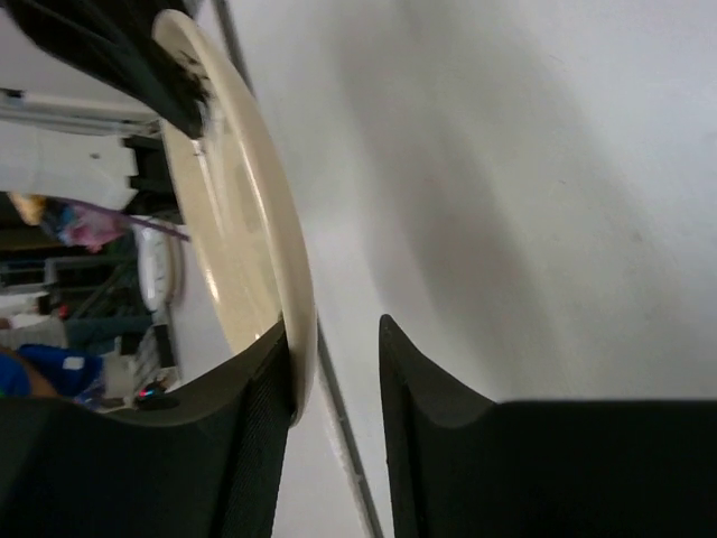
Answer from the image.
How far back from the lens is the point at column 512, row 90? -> approximately 0.274 meters
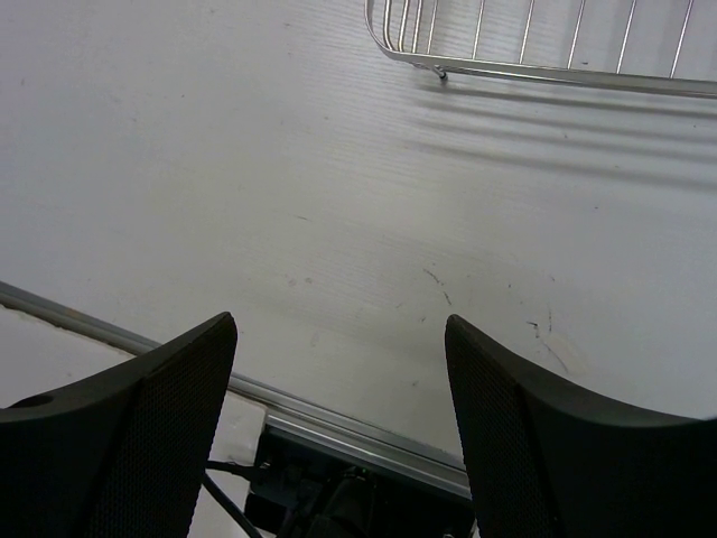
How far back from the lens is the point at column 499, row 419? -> approximately 0.093 meters
